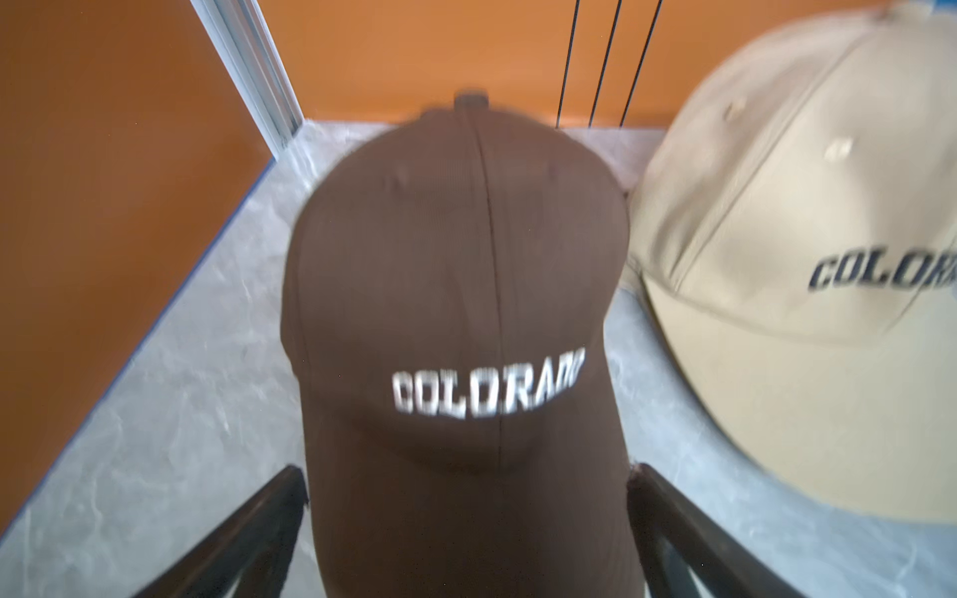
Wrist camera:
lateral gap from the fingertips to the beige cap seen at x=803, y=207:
16.2 cm right.
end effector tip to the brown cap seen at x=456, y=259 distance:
6.2 cm.
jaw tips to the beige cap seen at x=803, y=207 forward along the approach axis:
9.9 cm.
